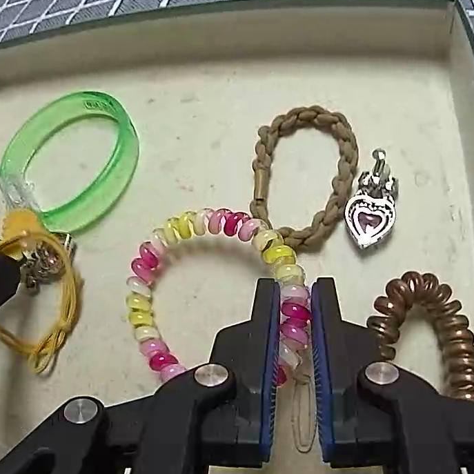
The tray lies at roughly 204 millimeters from the camera.
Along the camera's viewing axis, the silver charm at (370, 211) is 152 millimeters out.
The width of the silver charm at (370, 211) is 16 millimeters.
